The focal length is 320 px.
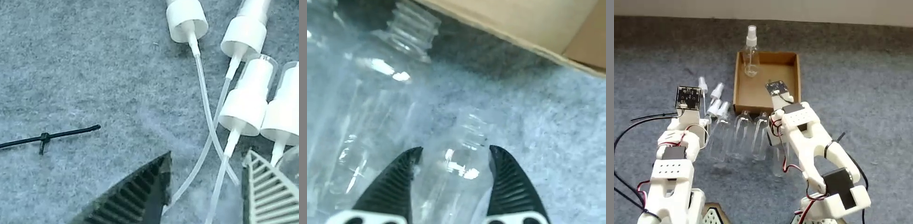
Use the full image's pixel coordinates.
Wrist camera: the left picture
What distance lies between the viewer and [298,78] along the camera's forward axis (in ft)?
0.524

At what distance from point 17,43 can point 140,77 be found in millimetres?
92

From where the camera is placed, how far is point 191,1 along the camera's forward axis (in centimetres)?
18.6

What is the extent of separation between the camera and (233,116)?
0.517 feet

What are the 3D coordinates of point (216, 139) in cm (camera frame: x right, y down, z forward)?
(3.7, 1.5, 17.5)

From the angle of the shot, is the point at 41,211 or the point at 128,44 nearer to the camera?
the point at 41,211

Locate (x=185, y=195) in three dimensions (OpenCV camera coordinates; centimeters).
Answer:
(1.9, 4.4, 16.9)

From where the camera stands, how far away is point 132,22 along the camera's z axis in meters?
0.214

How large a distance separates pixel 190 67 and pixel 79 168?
8.8cm

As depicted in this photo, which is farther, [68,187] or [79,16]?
[79,16]

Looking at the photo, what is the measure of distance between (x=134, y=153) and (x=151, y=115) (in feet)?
0.079

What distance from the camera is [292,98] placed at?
0.155m

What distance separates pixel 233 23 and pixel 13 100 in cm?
14.4

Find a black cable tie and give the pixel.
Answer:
(43, 138)

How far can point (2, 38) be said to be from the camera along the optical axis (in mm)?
234

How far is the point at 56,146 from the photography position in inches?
7.75

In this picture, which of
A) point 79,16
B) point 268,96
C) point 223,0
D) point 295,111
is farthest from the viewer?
point 79,16

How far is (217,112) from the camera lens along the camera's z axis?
7.09 inches
